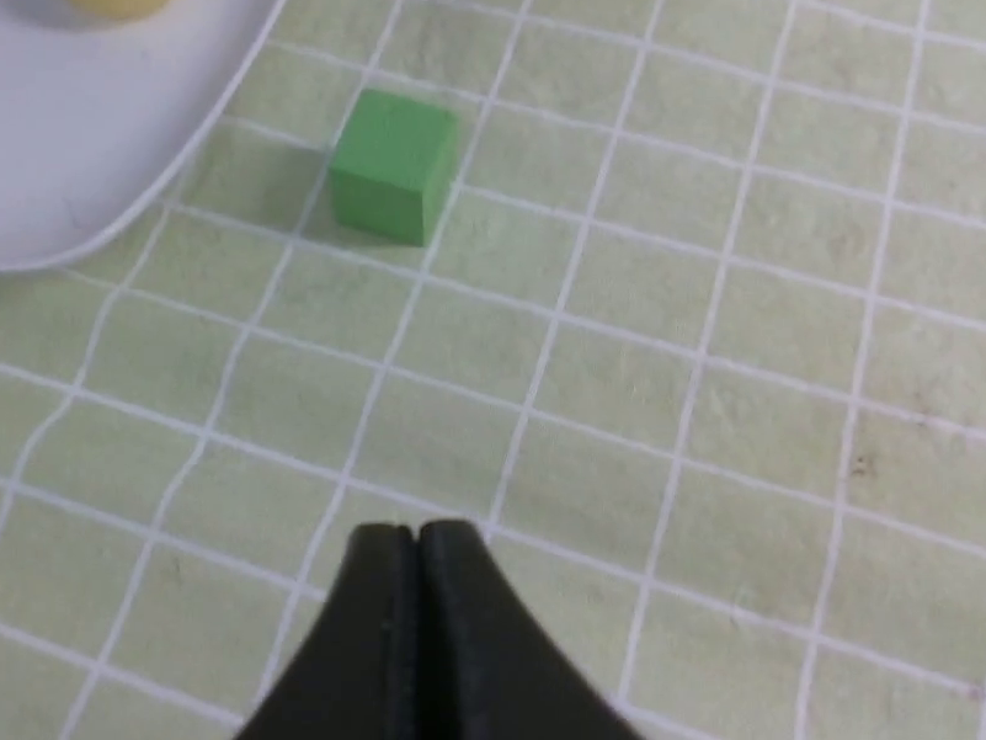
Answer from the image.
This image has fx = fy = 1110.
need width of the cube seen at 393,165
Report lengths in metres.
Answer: 0.042 m
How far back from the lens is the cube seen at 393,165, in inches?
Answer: It's 14.4 in away.
